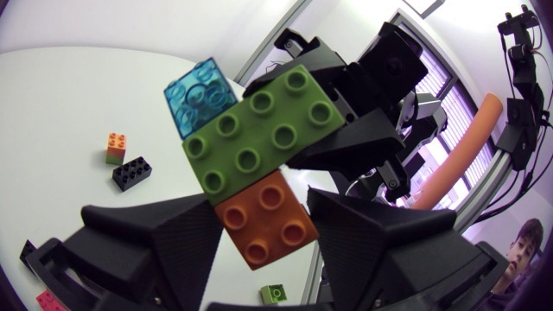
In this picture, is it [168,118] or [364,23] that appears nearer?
[168,118]

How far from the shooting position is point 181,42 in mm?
775

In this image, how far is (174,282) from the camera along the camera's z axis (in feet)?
0.18

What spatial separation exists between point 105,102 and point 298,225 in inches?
17.76

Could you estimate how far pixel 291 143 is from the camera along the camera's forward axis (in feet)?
0.23

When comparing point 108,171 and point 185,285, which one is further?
point 108,171

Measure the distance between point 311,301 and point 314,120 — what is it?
0.33 m

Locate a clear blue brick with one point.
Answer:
(200, 96)

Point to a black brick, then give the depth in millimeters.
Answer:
[132,174], 242 millimeters

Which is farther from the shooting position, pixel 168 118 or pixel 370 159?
pixel 168 118

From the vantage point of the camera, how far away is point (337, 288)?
2.82 inches

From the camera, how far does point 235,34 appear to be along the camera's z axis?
1042mm

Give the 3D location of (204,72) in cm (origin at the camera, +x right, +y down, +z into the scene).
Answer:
(-2.8, -3.0, 8.1)

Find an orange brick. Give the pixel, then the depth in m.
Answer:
(269,217), 0.068 m

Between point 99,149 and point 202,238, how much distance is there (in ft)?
0.96

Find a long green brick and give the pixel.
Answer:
(263, 130)

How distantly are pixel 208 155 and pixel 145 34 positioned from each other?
2.606 ft

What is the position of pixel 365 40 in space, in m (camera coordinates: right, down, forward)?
(1.142, -1.175, 1.875)

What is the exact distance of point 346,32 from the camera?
74.77 inches

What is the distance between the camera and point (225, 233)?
0.30 m

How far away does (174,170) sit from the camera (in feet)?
1.08
